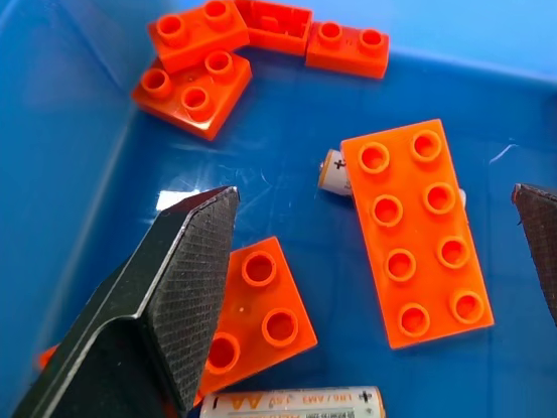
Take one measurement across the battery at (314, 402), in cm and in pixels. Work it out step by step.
Physical size: about 5.0 cm
Opposite edges: (202, 402), (381, 402)
Size in the image = 381 - 202 = 179 px
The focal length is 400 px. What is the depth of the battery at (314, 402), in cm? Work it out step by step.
Depth = focal length * physical size / size in the image = 400 * 5.0 / 179 = 11.2 cm
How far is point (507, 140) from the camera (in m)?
0.164
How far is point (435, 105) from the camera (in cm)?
16.6
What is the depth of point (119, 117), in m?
0.141
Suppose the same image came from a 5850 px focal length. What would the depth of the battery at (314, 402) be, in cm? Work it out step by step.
Depth = focal length * physical size / size in the image = 5850 * 5.0 / 179 = 163.4 cm
